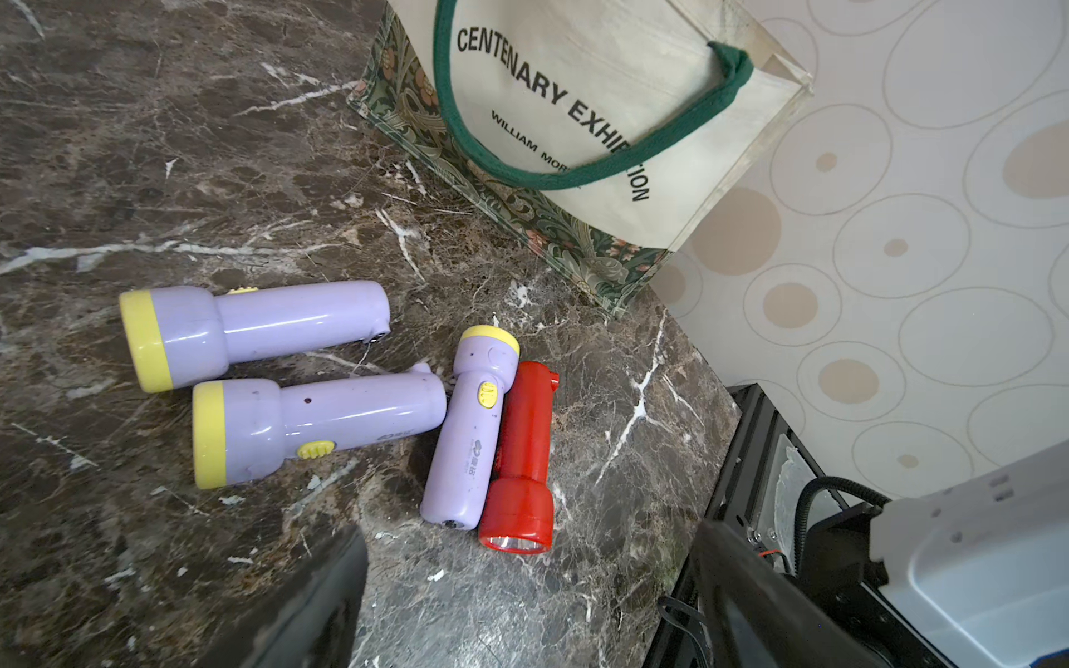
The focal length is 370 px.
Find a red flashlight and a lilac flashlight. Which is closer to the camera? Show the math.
Red flashlight: at (518, 516), depth ≈ 21.8 cm
Lilac flashlight: at (488, 351), depth ≈ 25.5 cm
Comparison: 21.8 < 25.5
Closer: red flashlight
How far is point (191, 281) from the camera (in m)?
0.219
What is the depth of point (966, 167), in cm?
34.8
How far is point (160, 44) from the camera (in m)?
0.275
